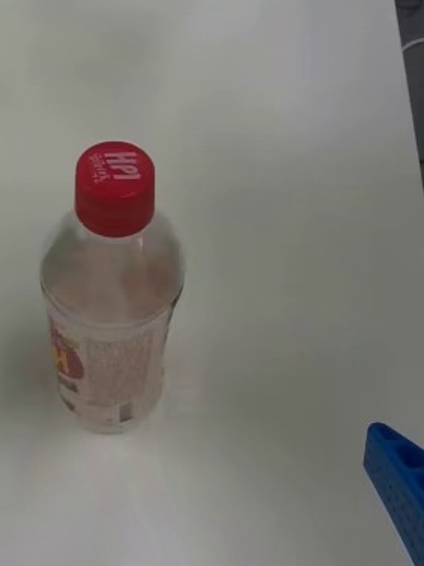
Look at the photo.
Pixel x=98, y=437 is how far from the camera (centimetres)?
37.3 centimetres
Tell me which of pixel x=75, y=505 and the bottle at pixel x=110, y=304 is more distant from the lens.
Pixel x=75, y=505
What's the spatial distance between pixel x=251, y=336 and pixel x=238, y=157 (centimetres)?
17.5 centimetres
